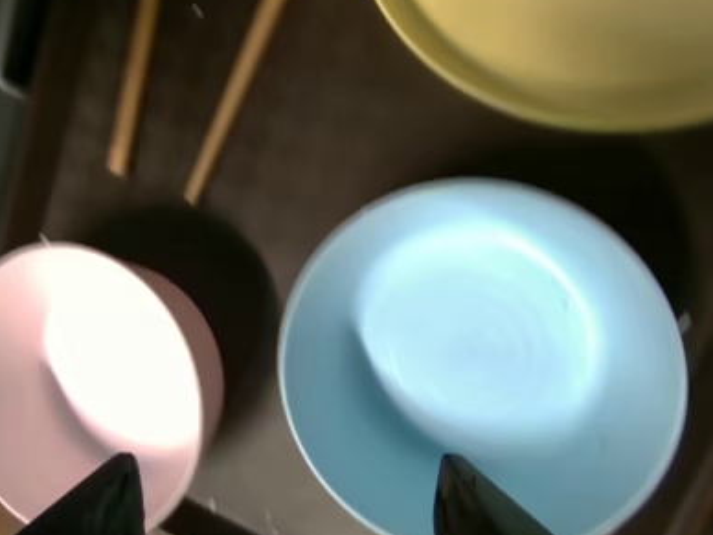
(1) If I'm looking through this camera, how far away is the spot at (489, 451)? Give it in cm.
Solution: 23.3 centimeters
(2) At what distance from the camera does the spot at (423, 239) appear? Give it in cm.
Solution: 22.8 centimeters
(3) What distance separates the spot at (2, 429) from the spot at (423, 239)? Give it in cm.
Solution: 19.9 centimeters
